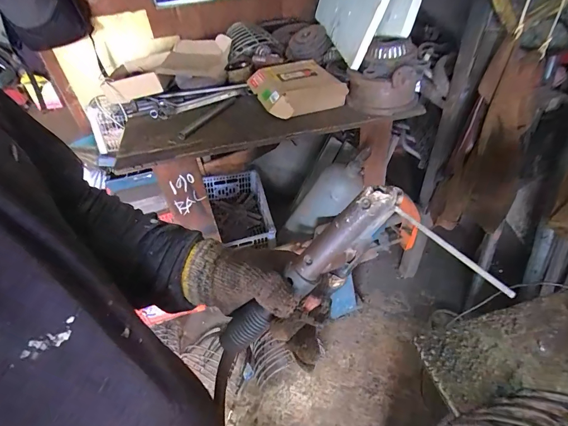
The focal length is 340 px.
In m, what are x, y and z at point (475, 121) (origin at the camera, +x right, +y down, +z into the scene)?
(0.481, -0.231, 0.855)

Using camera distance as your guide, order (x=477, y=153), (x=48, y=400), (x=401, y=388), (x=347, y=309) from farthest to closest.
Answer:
(x=347, y=309), (x=401, y=388), (x=477, y=153), (x=48, y=400)

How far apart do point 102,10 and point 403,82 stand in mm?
1317

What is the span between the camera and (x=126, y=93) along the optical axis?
1.173 metres

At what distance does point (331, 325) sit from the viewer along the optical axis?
1336mm

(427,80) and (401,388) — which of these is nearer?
(427,80)

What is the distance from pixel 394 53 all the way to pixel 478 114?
0.939 feet

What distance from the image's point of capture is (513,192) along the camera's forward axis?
37.40 inches

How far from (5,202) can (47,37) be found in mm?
1624

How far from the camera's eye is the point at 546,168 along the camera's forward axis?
44.87 inches

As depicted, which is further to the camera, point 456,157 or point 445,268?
point 445,268

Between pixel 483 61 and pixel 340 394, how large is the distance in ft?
3.572

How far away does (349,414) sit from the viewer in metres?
1.125

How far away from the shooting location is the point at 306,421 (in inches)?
43.77

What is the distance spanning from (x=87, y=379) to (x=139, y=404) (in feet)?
0.127

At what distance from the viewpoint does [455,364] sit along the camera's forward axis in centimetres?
35.7

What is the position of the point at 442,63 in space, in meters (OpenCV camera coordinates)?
(0.483, -0.454, 1.032)

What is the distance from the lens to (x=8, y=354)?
0.168 metres

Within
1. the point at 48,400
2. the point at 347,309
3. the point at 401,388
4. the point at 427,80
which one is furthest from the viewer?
the point at 347,309

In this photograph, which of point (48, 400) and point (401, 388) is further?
point (401, 388)

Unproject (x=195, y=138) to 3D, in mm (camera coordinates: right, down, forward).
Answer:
(-263, -220, 1002)

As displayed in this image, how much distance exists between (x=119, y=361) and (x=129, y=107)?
3.848ft

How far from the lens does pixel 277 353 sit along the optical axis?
1165 millimetres
